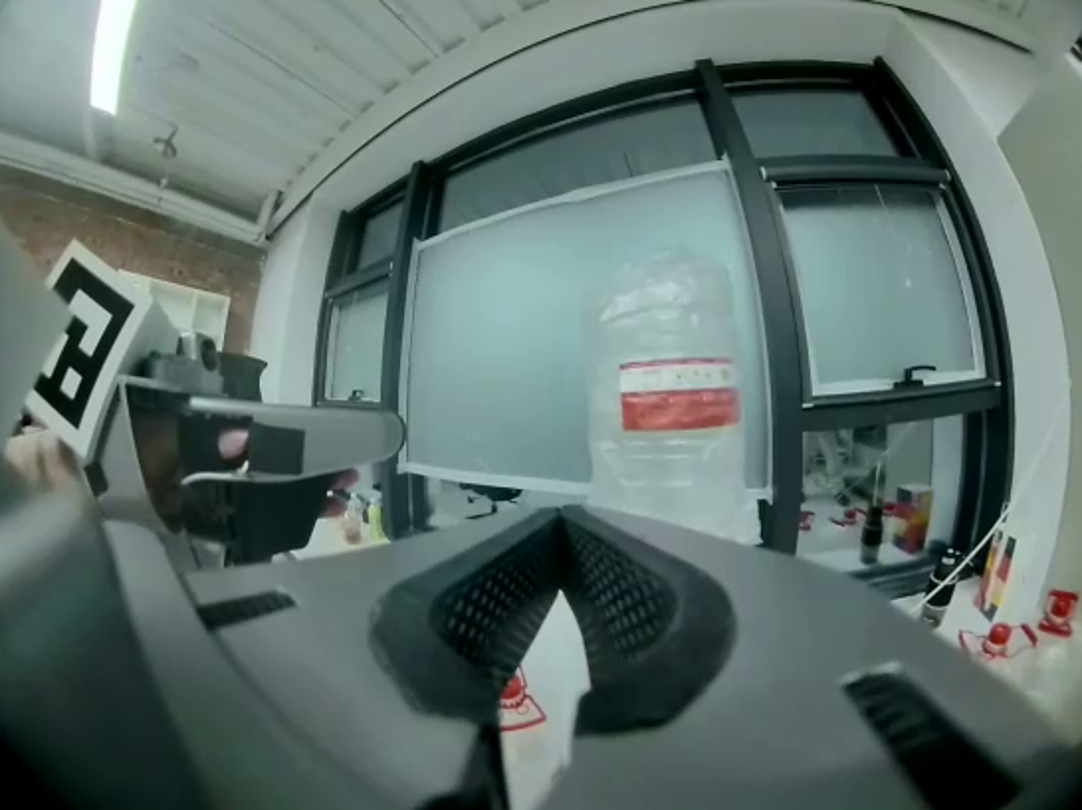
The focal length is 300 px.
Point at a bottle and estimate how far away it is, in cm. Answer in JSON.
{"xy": [664, 412], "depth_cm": 38.3}
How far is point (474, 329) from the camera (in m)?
1.292
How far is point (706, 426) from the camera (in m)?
0.375
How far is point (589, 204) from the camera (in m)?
1.144
